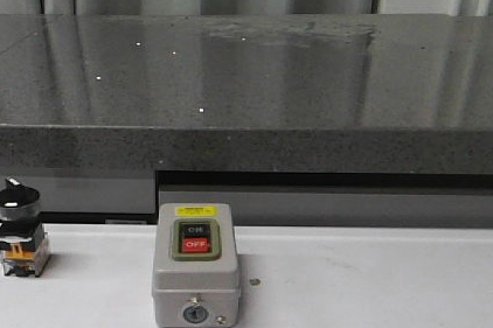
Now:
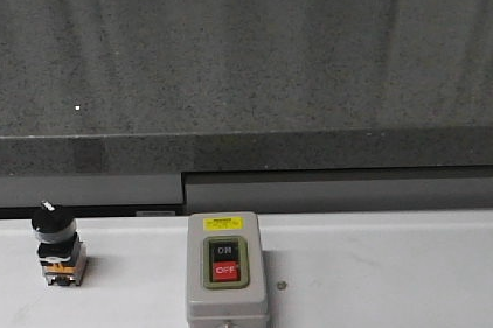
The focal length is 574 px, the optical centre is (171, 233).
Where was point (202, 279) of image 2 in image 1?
[171, 251]
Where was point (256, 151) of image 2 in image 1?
[231, 149]
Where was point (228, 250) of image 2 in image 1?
[199, 229]
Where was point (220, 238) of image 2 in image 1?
[191, 221]
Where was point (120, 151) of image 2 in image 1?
[94, 144]
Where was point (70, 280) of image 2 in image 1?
[29, 270]
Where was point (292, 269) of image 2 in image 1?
[266, 269]
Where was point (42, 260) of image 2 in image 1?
[1, 241]
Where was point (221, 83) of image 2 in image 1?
[198, 98]
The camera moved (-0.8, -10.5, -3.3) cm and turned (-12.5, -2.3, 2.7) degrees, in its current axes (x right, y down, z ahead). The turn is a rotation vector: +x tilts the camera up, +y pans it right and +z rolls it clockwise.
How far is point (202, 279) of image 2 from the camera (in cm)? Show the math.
Same point in image 1: (171, 251)
Lens distortion: small
Corrected for the turn = (171, 251) rotated by (12.5, 2.3, -2.7) degrees = (192, 124)
Shift in y = 124 - 279 = -155 px
Pixels from centre = 124 - 233 = -109 px
Depth = (focal length * move down - pixels from centre * move ahead) / shift = (574 * (-10.5) - (-109) * (-3.3)) / (-155) = (-6027 - 359.7) / (-155) = -6386.7 / (-155) = 41.2 cm
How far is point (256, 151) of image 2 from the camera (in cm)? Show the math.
Same point in image 1: (231, 149)
Lens distortion: small
Corrected for the turn = (231, 149) rotated by (12.5, 2.3, -2.7) degrees = (251, 10)
Shift in y = 10 - 151 = -141 px
Pixels from centre = 10 - 233 = -223 px
Depth = (focal length * move down - pixels from centre * move ahead) / shift = (574 * (-10.5) - (-223) * (-3.3)) / (-141) = (-6027 - 735.9) / (-141) = -6762.9 / (-141) = 48.0 cm
